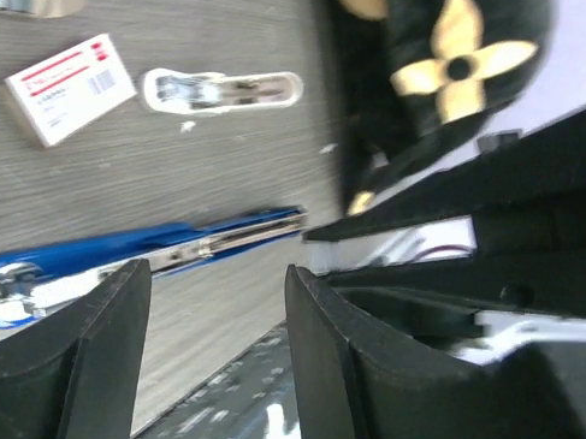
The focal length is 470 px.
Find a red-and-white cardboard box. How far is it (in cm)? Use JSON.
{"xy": [60, 94], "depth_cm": 24.2}
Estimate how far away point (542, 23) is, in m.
0.469
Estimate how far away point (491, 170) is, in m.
0.153
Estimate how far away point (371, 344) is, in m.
0.082
